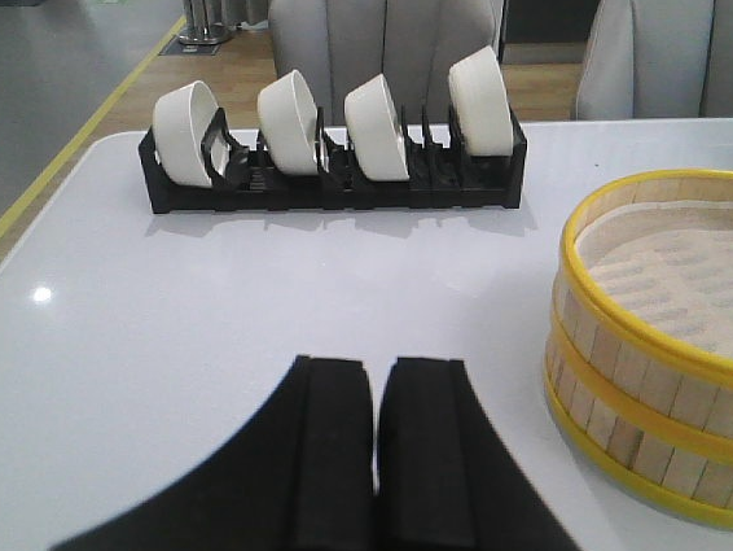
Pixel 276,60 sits 143.9 cm from the camera.
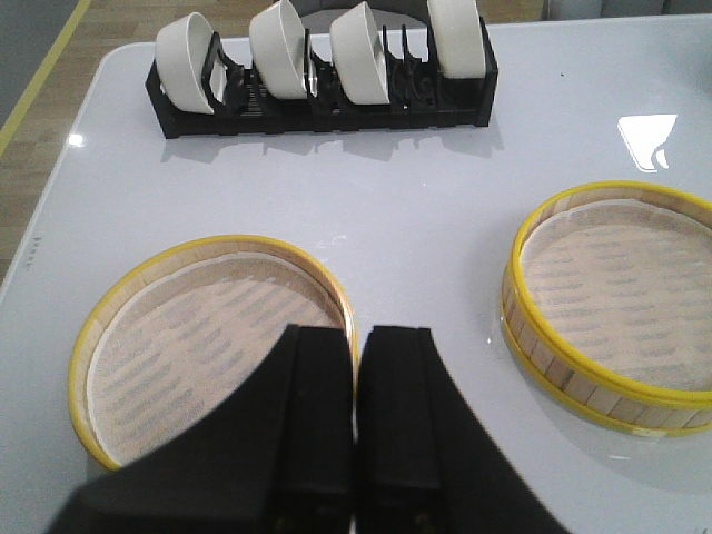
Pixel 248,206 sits 60.6 cm from the camera.
